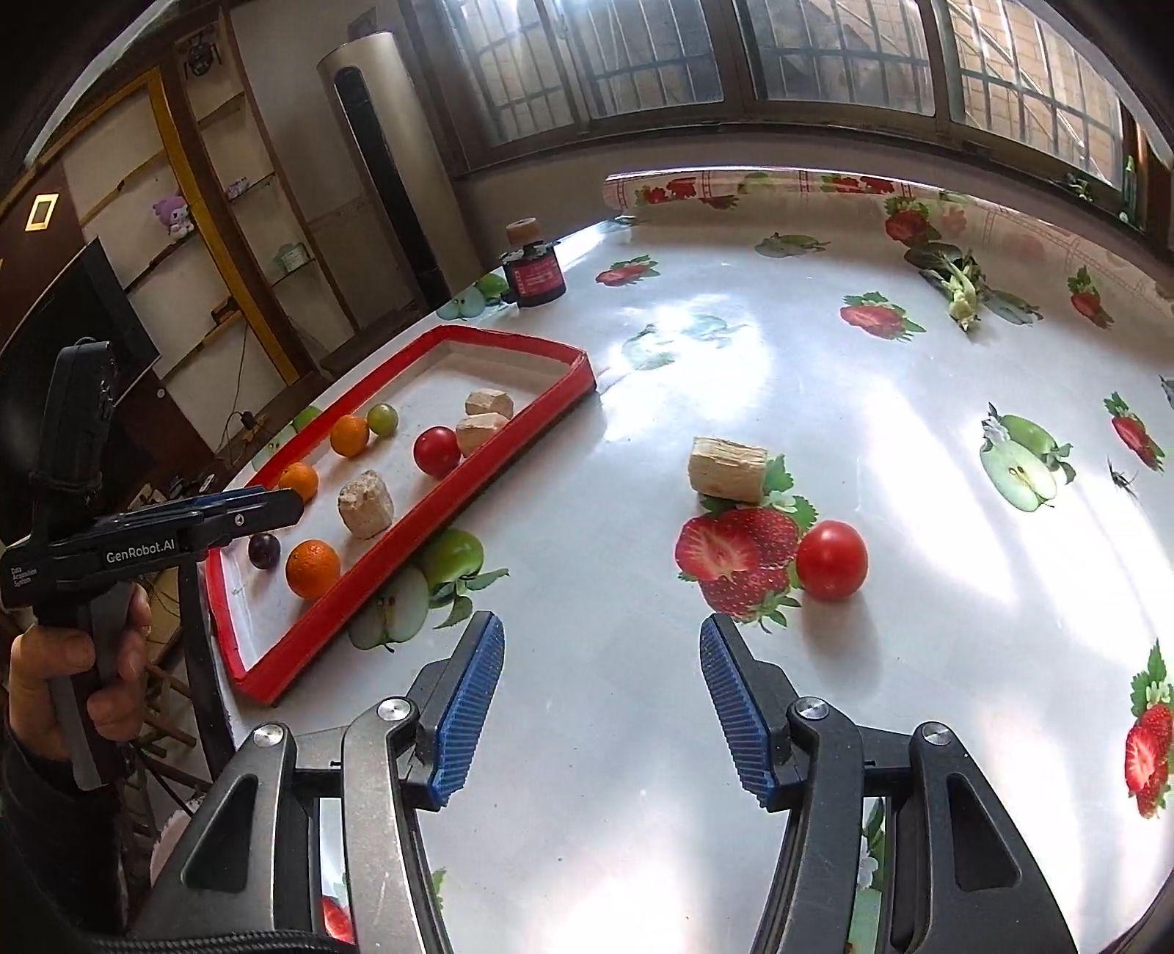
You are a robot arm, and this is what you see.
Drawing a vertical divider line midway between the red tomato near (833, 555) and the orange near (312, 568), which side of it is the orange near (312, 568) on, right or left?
left
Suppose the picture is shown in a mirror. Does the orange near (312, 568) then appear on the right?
yes
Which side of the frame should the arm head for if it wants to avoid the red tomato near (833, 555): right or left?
left
